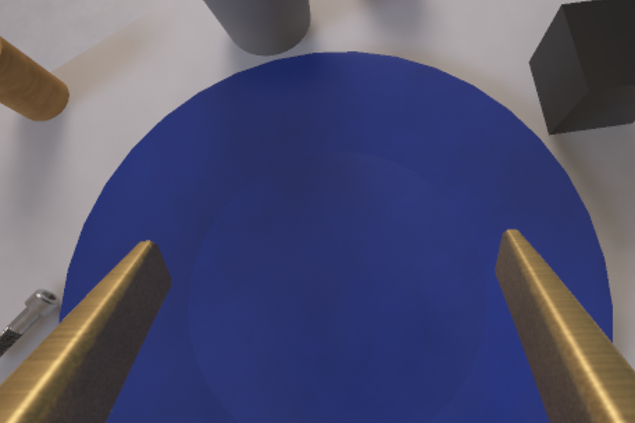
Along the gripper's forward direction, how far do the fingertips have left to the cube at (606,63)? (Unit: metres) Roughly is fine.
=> approximately 0.10 metres
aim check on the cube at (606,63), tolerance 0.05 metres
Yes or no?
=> no
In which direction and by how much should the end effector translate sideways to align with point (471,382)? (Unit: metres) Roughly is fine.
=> right 0.06 metres
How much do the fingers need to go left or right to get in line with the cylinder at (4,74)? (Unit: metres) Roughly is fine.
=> left 0.17 metres
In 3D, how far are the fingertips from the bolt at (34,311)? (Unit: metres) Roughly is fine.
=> approximately 0.18 metres
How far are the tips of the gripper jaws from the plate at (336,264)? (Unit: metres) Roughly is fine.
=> approximately 0.10 metres
